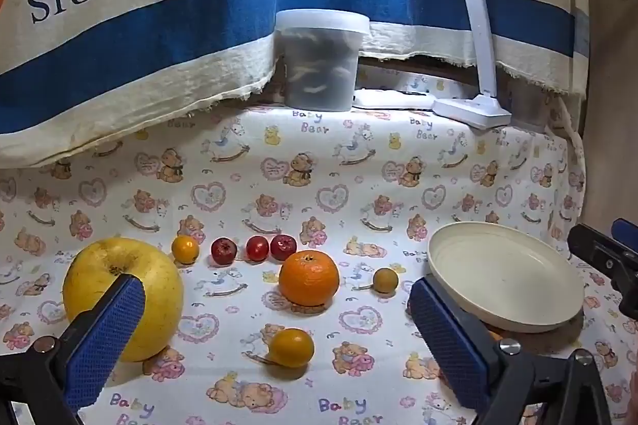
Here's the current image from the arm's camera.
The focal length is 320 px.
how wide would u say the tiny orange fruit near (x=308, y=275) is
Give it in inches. about 1.9 inches
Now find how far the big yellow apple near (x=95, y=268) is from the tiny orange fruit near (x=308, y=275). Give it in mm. about 158 millimeters
